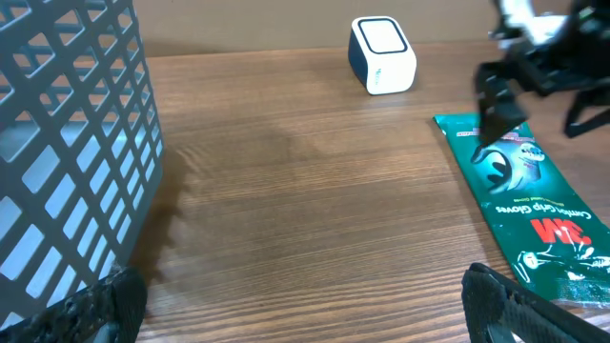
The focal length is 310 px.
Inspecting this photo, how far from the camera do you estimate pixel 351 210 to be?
0.357 metres

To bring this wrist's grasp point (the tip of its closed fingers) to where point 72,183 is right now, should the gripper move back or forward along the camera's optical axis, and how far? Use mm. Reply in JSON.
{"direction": "forward", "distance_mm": 97}

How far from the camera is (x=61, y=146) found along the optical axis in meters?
0.175

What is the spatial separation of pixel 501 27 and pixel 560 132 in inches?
10.26

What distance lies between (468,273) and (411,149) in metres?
0.364

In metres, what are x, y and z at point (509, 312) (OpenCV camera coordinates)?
(0.048, 0.033, 0.072)

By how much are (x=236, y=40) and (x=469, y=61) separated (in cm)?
47.7

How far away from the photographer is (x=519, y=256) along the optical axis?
0.319 metres

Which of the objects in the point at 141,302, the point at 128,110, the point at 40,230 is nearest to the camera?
the point at 141,302

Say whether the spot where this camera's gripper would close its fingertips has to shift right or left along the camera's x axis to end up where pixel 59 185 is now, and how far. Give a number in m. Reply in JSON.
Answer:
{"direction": "left", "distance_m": 0.151}

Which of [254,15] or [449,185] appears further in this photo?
[254,15]

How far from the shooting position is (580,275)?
1.004 feet

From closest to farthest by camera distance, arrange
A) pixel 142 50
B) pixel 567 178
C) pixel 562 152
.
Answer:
pixel 142 50, pixel 567 178, pixel 562 152

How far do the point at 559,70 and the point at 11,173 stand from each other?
378 mm

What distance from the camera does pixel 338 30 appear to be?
24.97 inches

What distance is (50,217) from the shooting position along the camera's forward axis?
17.0cm

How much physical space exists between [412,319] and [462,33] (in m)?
0.666

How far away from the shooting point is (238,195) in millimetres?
364

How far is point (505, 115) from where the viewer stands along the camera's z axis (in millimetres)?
277

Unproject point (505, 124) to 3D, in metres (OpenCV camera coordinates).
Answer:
(0.185, -0.044, 0.284)

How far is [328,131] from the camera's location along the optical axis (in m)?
0.455

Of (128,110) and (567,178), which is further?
(567,178)

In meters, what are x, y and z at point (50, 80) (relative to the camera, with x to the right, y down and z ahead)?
(-0.137, -0.049, 0.163)

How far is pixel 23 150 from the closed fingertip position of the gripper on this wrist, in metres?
0.152

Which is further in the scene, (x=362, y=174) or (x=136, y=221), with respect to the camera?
(x=362, y=174)

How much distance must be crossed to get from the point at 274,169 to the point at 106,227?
0.203 meters

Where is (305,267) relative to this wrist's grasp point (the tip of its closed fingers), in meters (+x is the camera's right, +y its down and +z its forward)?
(0.000, 0.060, 0.210)
